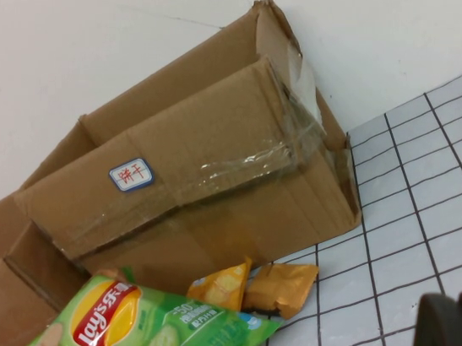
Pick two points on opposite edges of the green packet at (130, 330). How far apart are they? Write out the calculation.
True size ≈ 17.6 cm
Edges: (46, 330), (274, 330)
Size in the image = 274 - 46 = 228 px
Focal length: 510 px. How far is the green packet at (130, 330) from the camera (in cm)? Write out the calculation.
Distance = focal length × true size / size in the image = 510 × 17.6 / 228 = 39.4 cm
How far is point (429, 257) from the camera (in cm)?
40.6
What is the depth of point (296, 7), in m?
0.54
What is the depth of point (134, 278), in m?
0.52
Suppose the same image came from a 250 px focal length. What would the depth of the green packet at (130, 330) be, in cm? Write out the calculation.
Distance = focal length × true size / size in the image = 250 × 17.6 / 228 = 19.3 cm
